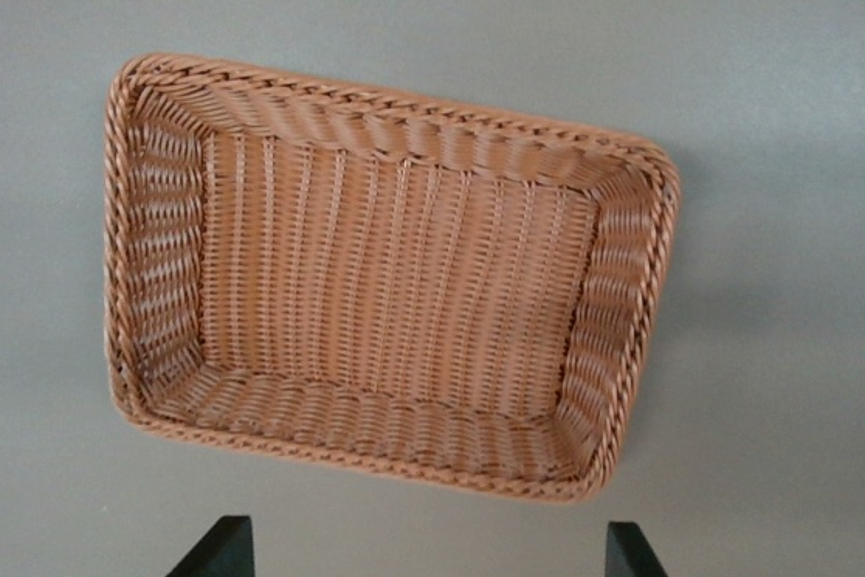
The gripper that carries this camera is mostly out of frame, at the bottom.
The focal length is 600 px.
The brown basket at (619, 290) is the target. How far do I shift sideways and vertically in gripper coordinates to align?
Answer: Right by 110 millimeters and up by 65 millimeters
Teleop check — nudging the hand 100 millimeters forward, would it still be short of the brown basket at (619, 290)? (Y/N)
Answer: Y
